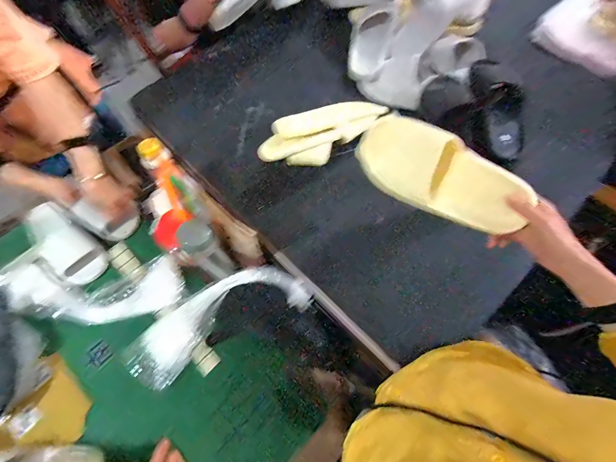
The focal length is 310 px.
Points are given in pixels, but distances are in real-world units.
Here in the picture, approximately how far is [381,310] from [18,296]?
2.556ft

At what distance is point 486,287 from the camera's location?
1.564 ft

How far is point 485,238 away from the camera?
0.457m

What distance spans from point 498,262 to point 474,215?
8.6cm

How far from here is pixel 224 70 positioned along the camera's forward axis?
32.62 inches

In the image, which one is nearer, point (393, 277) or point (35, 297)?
point (393, 277)

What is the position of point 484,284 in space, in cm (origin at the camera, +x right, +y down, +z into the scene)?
(27.2, 8.3, 47.8)

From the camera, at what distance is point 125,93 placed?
70.01 inches

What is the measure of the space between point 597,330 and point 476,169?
25.2 centimetres

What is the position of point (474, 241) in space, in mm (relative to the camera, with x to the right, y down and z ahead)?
(253, 17, 470)

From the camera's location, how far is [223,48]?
0.800 meters

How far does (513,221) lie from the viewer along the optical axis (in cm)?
41.4

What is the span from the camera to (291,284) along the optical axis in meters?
0.646

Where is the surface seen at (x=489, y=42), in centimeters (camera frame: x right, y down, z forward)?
(59.2, -61.3, 101.0)

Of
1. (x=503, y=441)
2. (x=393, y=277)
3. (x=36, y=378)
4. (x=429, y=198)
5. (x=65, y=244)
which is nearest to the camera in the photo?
(x=503, y=441)

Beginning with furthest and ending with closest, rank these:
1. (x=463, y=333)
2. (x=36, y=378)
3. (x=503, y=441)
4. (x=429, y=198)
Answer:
1. (x=36, y=378)
2. (x=463, y=333)
3. (x=429, y=198)
4. (x=503, y=441)

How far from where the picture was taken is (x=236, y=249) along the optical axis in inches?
24.85

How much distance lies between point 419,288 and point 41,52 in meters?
0.863

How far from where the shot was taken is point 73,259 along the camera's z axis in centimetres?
74.9

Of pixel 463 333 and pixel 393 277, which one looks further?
pixel 393 277

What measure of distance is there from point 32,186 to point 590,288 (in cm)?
105.7

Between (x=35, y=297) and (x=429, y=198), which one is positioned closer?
(x=429, y=198)

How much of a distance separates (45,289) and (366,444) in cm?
74.0
